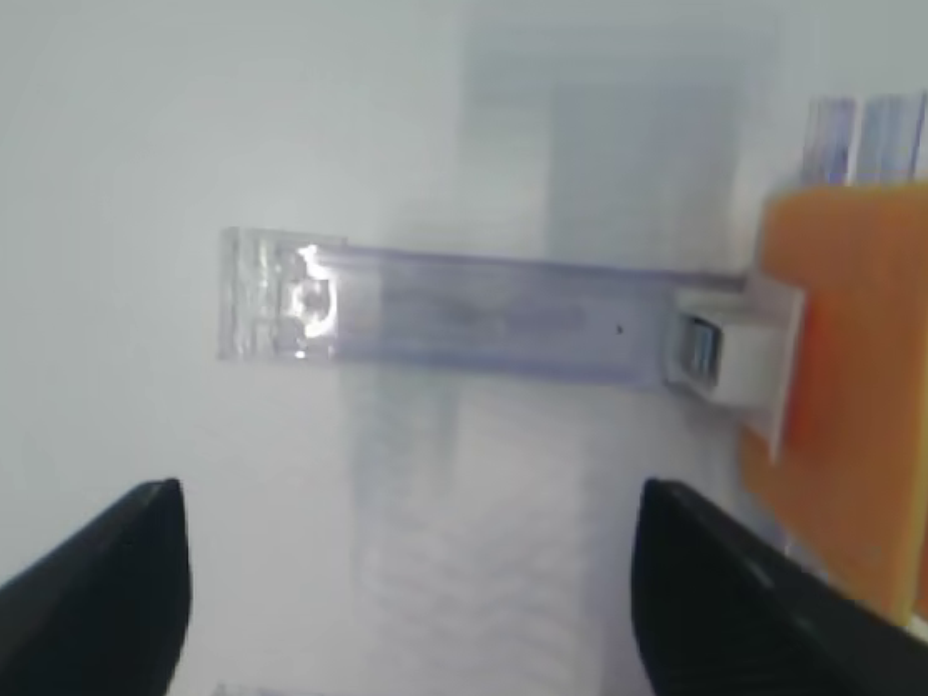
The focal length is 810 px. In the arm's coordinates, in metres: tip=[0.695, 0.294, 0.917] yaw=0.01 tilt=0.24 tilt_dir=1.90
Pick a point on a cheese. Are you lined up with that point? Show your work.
Cheese: pixel (852, 392)
Where the gripper would land: (435, 350)
Error right in the image ≈ 0.088 m
Error up in the image ≈ 0.005 m, ignoring height (the point only appears below the landing spot because of the viewpoint)
Image right, in the arm's axes = (cos(yaw), sin(yaw)) = (cos(0.01), sin(0.01)) = (1.000, 0.010)
Image up, in the arm's axes = (-sin(yaw), cos(yaw)) = (-0.010, 1.000)
Move = error right × image right + error up × image up = 0.088 × (1.000, 0.010) + 0.005 × (-0.010, 1.000) = (0.088, 0.006) m
New position = tip + move = (0.695, 0.294) + (0.088, 0.006) = (0.783, 0.300) m
Length of the move = √(0.088² + 0.006²) = 0.088 m
Lined up (within 0.02 m)? 0.088 ≥ 0.02, so no
